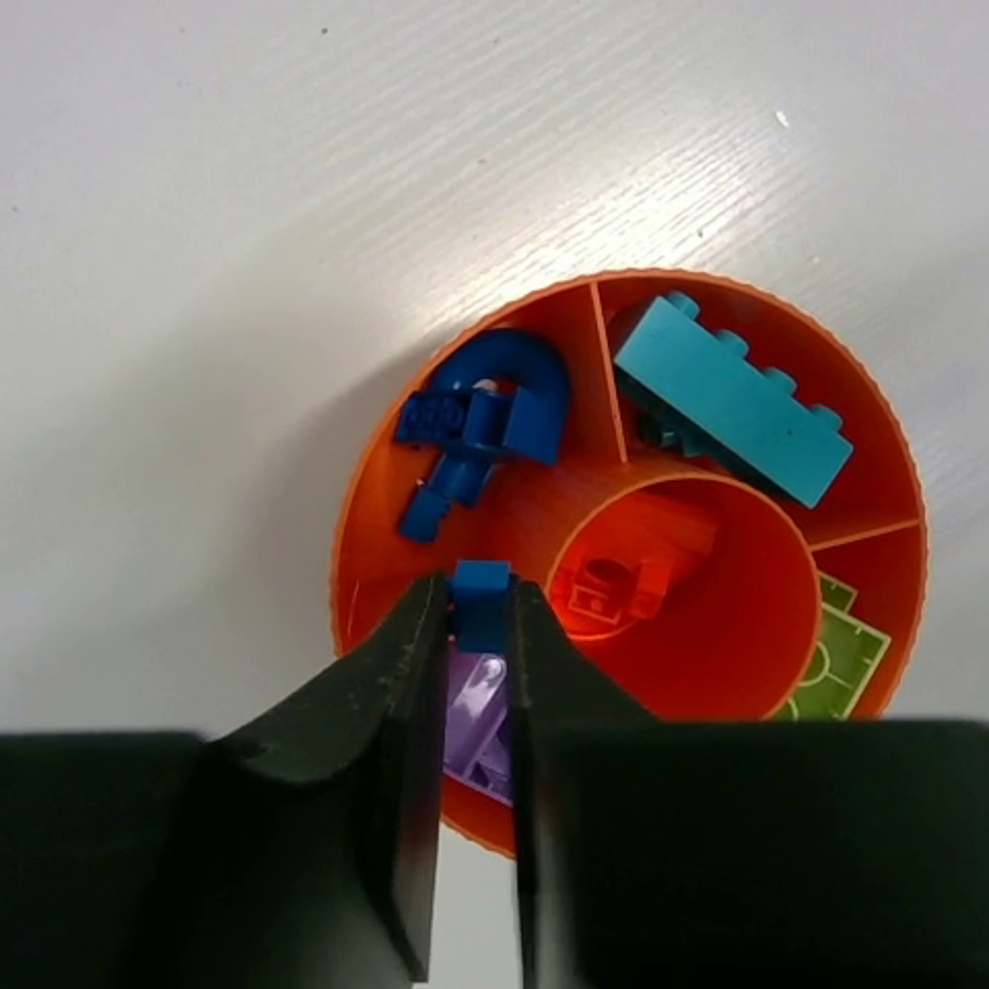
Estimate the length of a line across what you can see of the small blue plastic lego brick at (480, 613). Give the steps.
Physical size ≈ 1.7 cm
Endpoints: (480, 561), (480, 652)
Size in the image = 652 - 561 = 91 px
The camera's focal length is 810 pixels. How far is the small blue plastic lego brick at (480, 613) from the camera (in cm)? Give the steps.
Depth = focal length · physical size / size in the image = 810 · 1.7 / 91 = 15.1 cm
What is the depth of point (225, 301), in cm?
25.5
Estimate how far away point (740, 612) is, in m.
0.20
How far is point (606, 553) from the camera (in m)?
0.22
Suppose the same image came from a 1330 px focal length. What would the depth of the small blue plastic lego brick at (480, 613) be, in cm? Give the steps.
Depth = focal length · physical size / size in the image = 1330 · 1.7 / 91 = 24.8 cm
